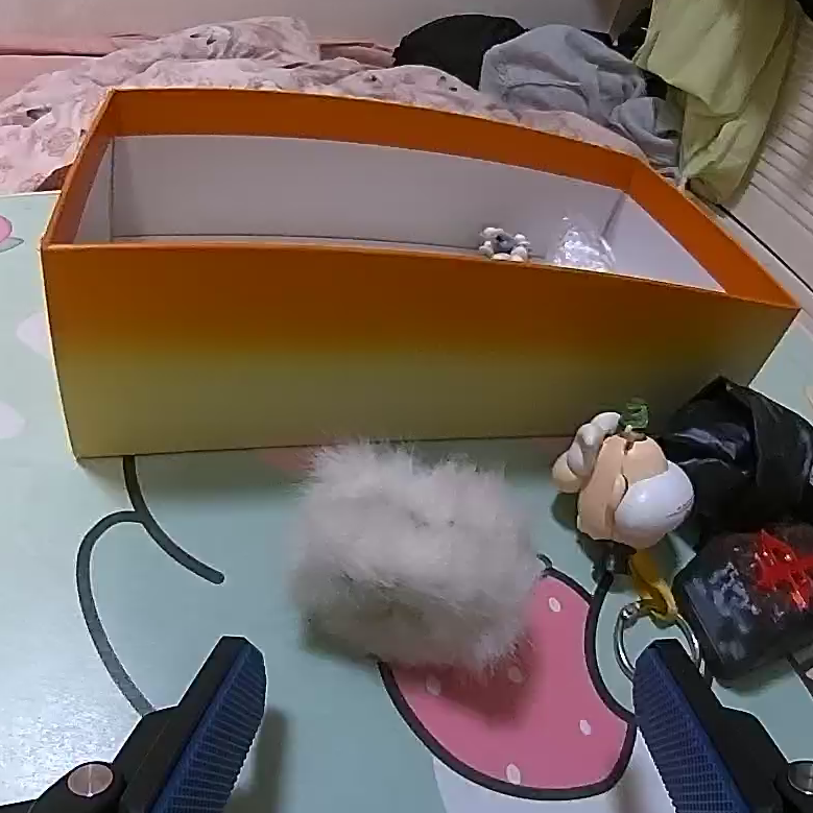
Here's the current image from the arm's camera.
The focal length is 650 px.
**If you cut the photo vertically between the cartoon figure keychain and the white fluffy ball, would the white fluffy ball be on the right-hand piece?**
no

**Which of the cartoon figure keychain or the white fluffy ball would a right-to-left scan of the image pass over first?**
the cartoon figure keychain

